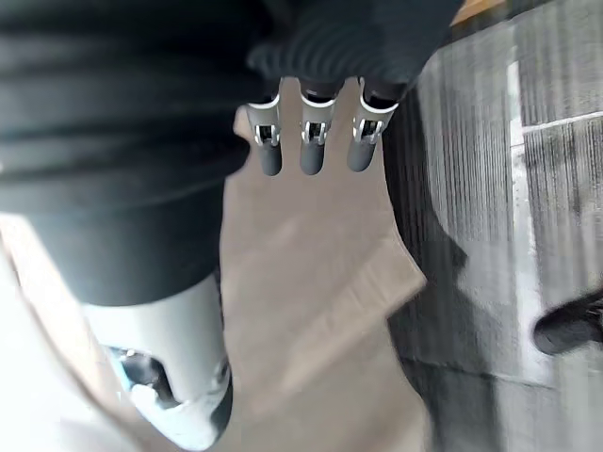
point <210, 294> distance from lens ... 8.0 centimeters.
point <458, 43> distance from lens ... 53.3 centimeters.
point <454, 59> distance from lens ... 54.2 centimeters.
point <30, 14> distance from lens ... 3.6 centimeters.
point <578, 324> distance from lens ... 47.6 centimeters.
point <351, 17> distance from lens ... 5.5 centimeters.
